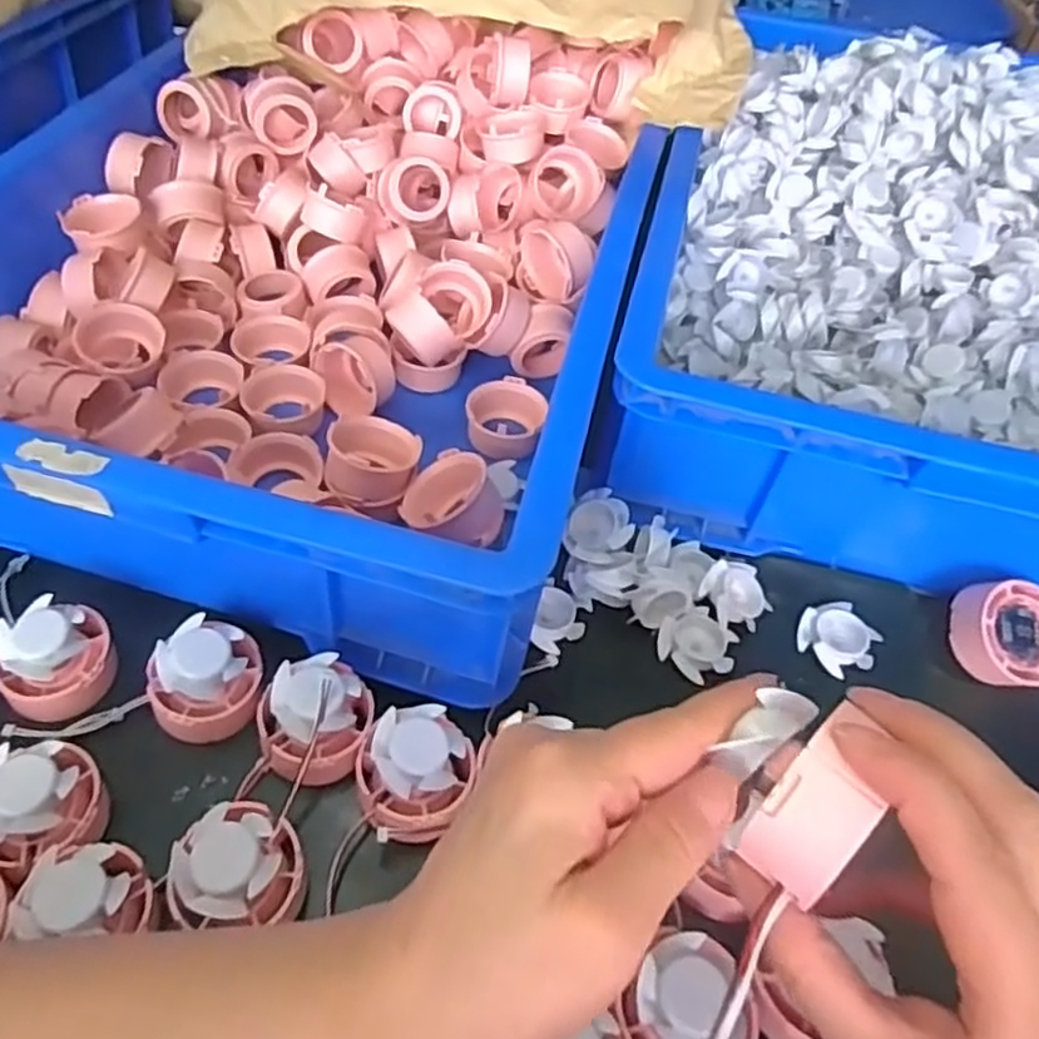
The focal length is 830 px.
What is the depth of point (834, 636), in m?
0.458
